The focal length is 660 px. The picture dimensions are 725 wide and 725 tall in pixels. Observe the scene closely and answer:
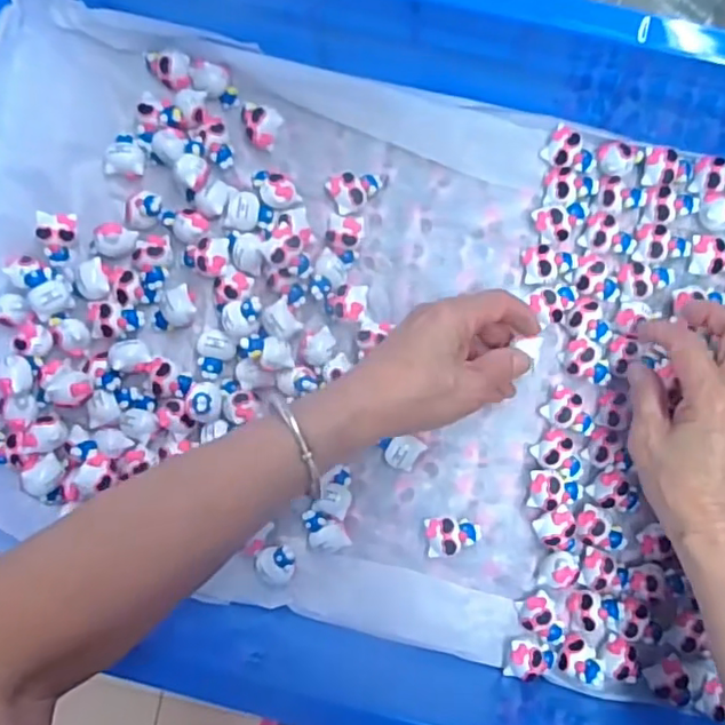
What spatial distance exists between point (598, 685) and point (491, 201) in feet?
1.076

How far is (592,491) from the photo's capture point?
418 millimetres

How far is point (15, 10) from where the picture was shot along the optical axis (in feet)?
1.450

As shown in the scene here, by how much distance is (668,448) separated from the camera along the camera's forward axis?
0.339 metres

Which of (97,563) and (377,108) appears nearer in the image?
(97,563)

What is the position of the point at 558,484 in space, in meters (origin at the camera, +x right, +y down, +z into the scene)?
(0.128, 0.079, 0.412)

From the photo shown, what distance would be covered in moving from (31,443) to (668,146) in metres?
0.458

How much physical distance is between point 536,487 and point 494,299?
0.127 metres

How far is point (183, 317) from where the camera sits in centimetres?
46.4

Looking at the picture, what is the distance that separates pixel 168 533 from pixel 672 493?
251 mm

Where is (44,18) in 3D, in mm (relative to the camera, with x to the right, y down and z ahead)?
(-196, -214, 451)

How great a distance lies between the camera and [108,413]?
46.1 centimetres

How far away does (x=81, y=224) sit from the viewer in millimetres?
481

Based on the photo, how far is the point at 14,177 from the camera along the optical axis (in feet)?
1.518

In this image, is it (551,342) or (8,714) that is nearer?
(8,714)

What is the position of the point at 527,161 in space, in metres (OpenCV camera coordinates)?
(0.116, -0.135, 0.451)

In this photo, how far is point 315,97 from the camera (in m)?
0.468

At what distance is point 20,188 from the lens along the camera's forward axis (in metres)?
0.465

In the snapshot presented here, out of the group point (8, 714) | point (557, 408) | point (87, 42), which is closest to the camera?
point (8, 714)

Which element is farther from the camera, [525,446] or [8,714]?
[525,446]

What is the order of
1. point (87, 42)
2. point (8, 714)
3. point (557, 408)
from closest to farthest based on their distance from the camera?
1. point (8, 714)
2. point (557, 408)
3. point (87, 42)

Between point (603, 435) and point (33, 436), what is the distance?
370 mm

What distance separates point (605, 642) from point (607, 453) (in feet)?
0.404
